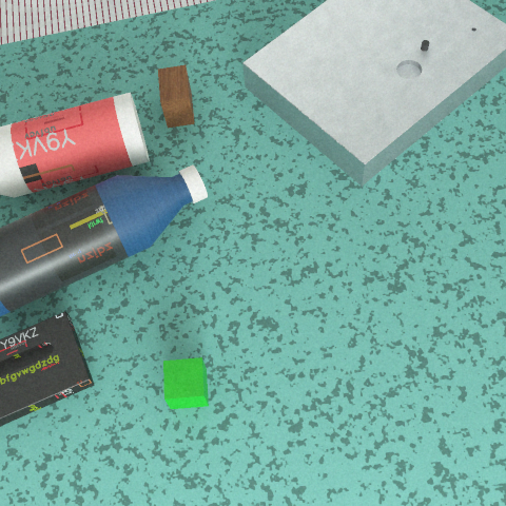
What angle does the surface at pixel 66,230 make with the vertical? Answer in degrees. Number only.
73
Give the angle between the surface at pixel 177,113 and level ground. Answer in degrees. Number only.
90
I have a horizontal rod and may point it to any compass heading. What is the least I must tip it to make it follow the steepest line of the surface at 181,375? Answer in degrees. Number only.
0
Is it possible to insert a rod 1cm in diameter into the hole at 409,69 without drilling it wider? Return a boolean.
true
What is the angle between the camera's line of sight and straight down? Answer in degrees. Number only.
27
